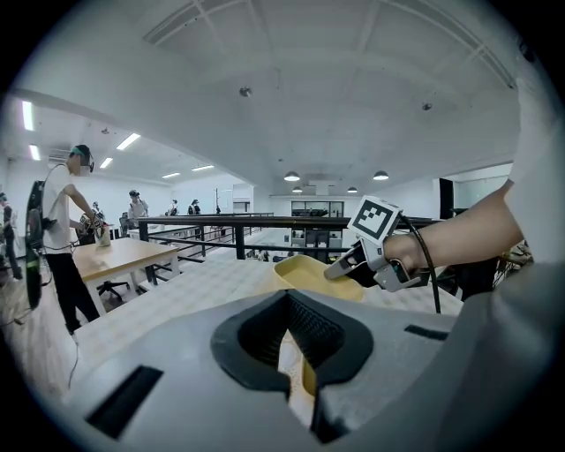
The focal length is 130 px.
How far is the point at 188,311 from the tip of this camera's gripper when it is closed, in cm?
41.9

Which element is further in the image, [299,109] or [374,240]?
[299,109]

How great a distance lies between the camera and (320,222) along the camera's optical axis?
906 mm

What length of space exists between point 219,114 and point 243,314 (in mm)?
3397

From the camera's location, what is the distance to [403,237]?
0.18 m

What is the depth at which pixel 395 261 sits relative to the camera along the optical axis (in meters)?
0.17

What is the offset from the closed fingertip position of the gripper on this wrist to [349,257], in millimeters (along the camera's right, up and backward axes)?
(112, -9, -119)

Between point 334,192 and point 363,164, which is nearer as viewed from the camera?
point 363,164

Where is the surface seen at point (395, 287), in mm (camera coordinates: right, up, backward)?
(185, -105, -170)

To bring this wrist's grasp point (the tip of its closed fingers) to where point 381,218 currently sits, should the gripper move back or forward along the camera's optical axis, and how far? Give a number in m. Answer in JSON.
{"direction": "forward", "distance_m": 0.070}

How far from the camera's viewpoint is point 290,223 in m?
0.93

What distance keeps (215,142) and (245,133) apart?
111.5cm

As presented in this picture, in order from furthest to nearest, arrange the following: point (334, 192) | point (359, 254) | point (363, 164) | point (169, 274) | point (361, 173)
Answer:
point (334, 192)
point (361, 173)
point (363, 164)
point (169, 274)
point (359, 254)

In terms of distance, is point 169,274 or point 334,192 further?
point 334,192

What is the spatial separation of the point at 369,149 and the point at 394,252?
5326mm

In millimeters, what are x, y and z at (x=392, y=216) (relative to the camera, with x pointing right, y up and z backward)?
(162, 11, -168)

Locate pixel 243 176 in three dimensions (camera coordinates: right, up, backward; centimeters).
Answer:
(-128.5, 150.2, -394.3)

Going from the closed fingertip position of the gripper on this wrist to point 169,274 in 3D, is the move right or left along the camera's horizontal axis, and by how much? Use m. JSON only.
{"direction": "left", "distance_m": 1.374}

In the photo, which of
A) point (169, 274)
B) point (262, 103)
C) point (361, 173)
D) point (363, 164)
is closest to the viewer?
point (169, 274)

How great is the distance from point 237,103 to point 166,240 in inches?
124.45

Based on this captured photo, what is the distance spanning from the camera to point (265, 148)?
421.2 cm

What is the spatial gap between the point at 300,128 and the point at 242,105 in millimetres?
1697

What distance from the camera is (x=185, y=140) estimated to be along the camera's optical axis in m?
1.77

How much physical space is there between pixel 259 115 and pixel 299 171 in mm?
3408

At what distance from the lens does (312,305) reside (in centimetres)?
8.2

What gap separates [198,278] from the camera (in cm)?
51.6

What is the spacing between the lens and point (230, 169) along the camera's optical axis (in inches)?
129.58
